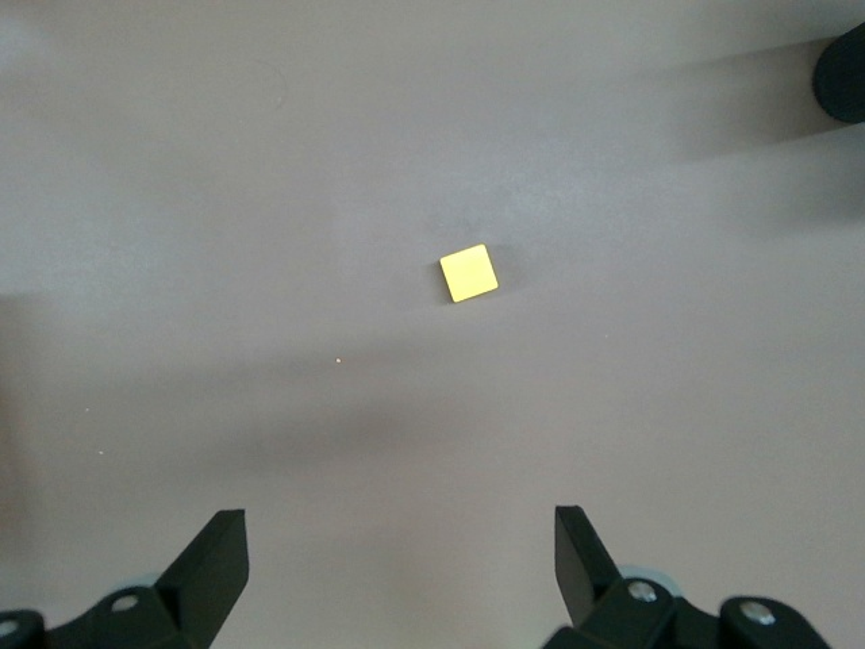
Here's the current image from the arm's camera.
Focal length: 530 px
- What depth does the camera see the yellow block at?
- 0.550 m.
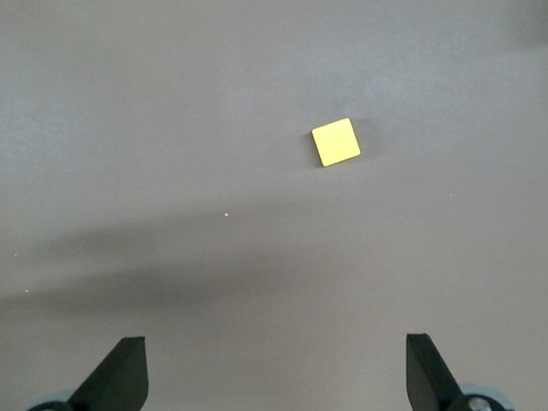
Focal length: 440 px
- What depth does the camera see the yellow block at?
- 0.556 m.
